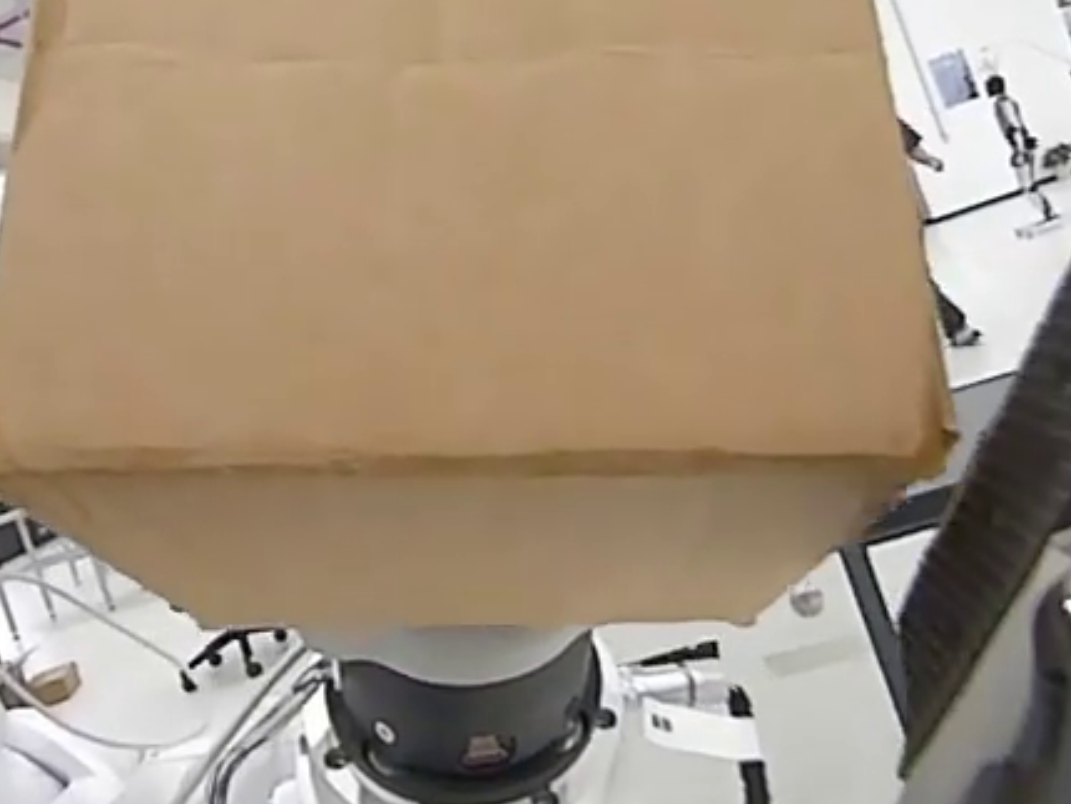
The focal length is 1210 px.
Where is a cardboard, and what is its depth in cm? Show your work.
Pixel: (457, 237)
Endpoints: (7, 195), (906, 175)
Size in the image = √((906 - 7)² + (195 - 175)²) = 899 px
True size ≈ 7.8 cm
Distance = focal length × true size / size in the image = 1210 × 7.8 / 899 = 10.5 cm
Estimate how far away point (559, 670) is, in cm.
24.7
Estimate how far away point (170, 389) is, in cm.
9.6
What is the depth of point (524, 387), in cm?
9.5
